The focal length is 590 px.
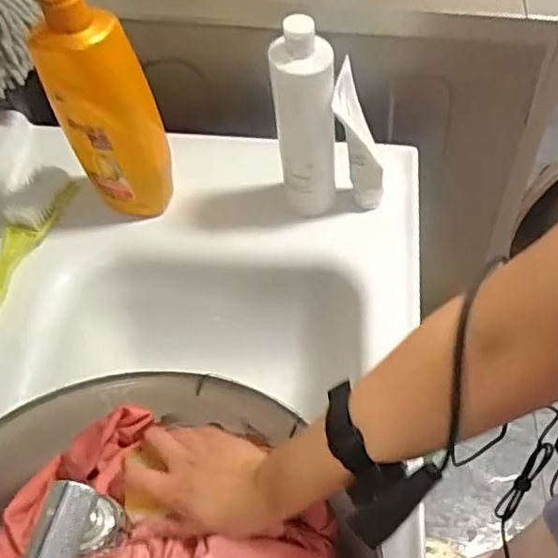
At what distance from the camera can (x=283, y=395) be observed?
2.480ft

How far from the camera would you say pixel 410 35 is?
76.3cm

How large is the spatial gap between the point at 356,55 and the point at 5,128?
1.385 feet

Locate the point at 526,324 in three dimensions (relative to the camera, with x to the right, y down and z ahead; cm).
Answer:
(13.7, 2.6, 31.0)

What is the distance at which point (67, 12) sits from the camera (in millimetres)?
592

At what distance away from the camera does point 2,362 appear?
0.675 m

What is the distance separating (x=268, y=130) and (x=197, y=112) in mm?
92

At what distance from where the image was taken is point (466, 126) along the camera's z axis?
893 mm

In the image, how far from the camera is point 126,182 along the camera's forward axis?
69.7 centimetres

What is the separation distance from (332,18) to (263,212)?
231 mm

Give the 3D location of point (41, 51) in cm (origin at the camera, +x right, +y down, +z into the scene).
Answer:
(-18.8, -17.6, 60.1)

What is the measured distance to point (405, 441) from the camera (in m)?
0.380

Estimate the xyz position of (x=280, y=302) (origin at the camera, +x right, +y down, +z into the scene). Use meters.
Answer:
(0.008, 0.035, 0.720)

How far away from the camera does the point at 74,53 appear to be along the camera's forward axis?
59.7 centimetres

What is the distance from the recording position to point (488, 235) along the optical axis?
0.974m
